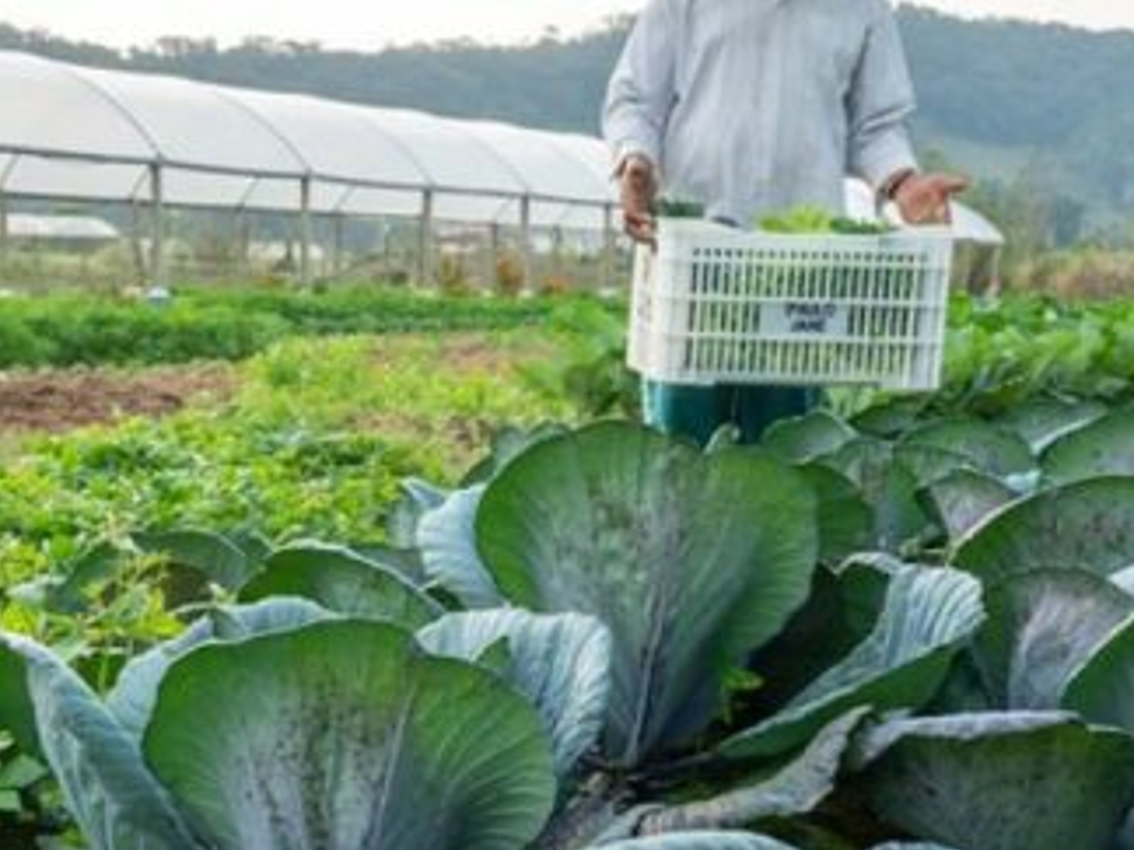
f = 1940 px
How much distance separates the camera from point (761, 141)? Maybe 3.40 meters.
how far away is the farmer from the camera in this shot I'd say 3.35 meters.
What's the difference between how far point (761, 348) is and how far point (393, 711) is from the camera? Roughly 1.62 meters.
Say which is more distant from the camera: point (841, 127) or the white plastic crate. Point (841, 127) is more distant.
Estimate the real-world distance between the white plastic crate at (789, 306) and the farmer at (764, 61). Straight line: 0.70 meters.
